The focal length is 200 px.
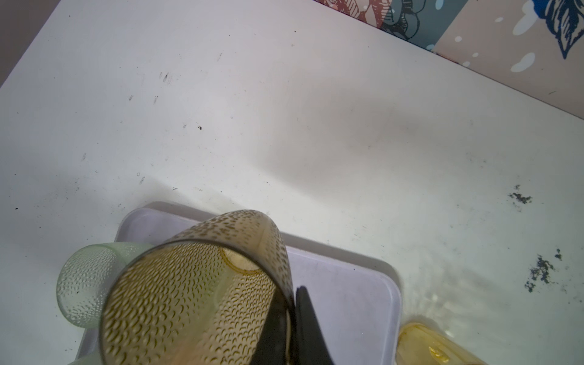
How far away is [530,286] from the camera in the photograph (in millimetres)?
265

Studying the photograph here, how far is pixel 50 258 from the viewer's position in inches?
11.29

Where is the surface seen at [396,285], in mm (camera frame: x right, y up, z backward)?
(139, -130, -269)

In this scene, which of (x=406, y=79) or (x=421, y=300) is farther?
(x=406, y=79)

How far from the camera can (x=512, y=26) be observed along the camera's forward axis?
260 millimetres

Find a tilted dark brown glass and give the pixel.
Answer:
[189, 293]

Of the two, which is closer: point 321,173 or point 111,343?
point 111,343

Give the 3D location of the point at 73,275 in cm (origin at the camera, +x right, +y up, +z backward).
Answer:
(-22.3, -9.2, -21.0)

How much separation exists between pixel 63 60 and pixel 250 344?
0.483 meters

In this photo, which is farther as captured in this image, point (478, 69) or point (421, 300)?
point (478, 69)

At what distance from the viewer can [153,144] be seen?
0.305 meters

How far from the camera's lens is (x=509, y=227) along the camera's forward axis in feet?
0.903

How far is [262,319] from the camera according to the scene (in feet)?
0.427

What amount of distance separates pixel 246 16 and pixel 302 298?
0.389 meters

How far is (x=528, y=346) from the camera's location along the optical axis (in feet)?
0.837

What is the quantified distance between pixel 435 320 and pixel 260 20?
0.474 meters

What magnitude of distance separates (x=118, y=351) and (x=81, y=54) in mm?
445

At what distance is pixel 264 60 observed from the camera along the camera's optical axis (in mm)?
319
